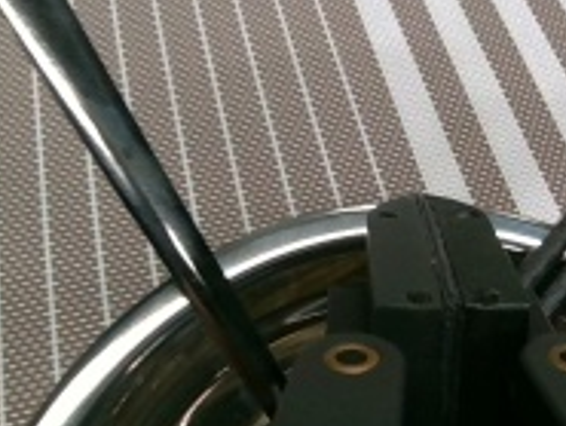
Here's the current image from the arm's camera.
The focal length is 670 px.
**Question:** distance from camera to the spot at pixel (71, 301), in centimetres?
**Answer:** 17.3 cm

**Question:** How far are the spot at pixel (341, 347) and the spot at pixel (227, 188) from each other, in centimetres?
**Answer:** 11.8 cm

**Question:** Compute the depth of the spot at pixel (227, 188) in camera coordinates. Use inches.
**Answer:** 7.4 in

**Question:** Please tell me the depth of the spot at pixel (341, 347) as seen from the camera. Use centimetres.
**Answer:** 7.3 cm

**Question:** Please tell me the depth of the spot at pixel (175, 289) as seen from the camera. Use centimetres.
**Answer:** 11.6 cm

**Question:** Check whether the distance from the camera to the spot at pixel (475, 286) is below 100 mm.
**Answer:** yes

